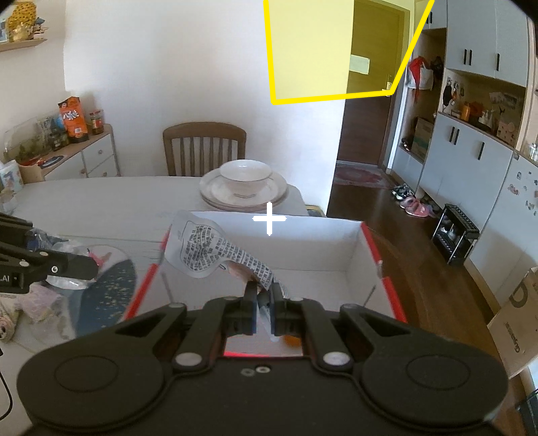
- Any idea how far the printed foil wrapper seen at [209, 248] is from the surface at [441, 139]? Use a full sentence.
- The distance of the printed foil wrapper seen at [209, 248] from the surface at [441, 139] is about 244 centimetres.
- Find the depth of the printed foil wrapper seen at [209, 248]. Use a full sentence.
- Seen from the camera, the printed foil wrapper seen at [209, 248] lies at a depth of 14 centimetres.
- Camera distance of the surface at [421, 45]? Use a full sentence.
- The estimated depth of the surface at [421, 45] from the camera is 180 centimetres.
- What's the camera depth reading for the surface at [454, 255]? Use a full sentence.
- Judging by eye, the surface at [454, 255] is 147 centimetres from the camera.
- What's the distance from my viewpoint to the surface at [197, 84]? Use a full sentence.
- From the viewpoint of this photo, the surface at [197, 84] is 108 centimetres away.
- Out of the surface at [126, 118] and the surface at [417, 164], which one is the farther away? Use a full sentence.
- Of the surface at [126, 118] and the surface at [417, 164], the one sitting further away is the surface at [417, 164].
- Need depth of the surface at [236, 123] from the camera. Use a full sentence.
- The surface at [236, 123] appears at a camera distance of 121 centimetres.
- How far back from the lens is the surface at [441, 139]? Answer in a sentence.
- The camera's distance to the surface at [441, 139] comes out to 175 centimetres.
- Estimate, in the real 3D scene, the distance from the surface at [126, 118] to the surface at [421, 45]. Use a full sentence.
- The segment joining the surface at [126, 118] and the surface at [421, 45] has a length of 298 centimetres.
